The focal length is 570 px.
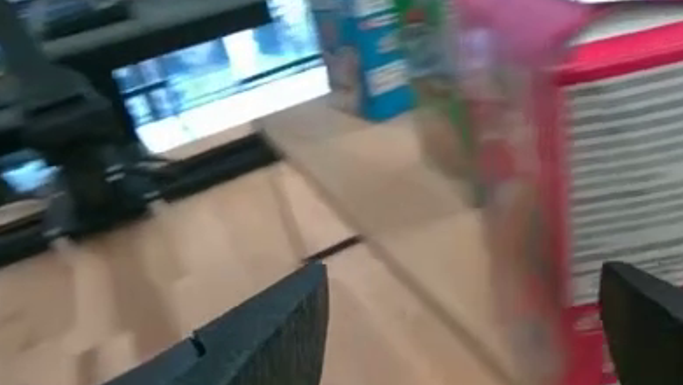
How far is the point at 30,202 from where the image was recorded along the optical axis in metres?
0.80

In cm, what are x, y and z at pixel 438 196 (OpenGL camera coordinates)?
(5.3, -0.2, -30.1)

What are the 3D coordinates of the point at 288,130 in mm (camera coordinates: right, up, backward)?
(-38, 47, -438)

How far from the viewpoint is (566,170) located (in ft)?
0.38

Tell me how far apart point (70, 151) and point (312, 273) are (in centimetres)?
63.7

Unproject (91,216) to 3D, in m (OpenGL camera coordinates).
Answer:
(-0.280, -0.027, -0.688)

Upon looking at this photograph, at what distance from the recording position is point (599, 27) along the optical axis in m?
0.11

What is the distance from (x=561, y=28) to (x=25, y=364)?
1.772 feet

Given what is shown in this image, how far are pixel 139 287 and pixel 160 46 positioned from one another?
585 millimetres

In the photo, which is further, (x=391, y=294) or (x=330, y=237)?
(x=330, y=237)

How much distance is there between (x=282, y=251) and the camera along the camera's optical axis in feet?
1.87

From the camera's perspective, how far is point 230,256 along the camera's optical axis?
58.3 cm

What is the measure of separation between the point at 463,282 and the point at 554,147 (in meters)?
0.13

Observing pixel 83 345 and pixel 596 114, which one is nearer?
pixel 596 114

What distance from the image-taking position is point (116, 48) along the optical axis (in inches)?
39.32

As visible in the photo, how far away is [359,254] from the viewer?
531 millimetres

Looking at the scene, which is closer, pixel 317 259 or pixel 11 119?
pixel 317 259

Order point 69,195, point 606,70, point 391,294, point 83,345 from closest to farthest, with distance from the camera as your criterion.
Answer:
point 606,70
point 391,294
point 83,345
point 69,195

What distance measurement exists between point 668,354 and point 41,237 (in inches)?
28.28

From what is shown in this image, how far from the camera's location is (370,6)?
0.37 meters

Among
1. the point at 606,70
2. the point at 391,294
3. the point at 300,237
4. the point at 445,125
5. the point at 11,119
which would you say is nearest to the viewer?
the point at 606,70

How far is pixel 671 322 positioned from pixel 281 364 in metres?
0.06

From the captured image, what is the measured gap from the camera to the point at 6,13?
2.108 feet
